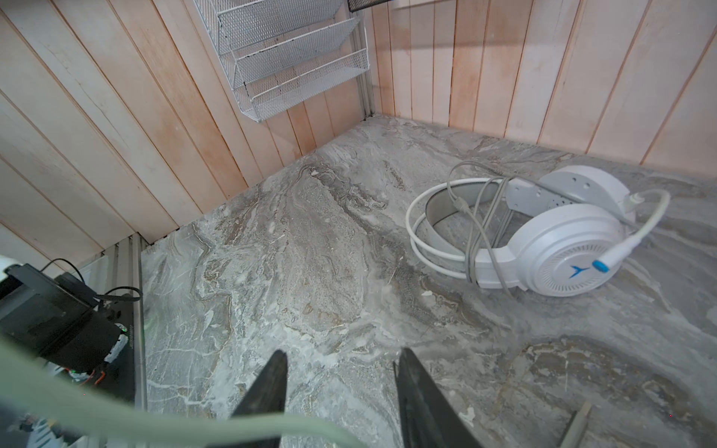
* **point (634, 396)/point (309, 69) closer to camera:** Point (634, 396)
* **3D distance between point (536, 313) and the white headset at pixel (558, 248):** 0.082 metres
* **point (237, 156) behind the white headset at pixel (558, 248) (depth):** 0.451 metres
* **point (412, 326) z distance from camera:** 0.287 metres
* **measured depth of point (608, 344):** 0.232 metres
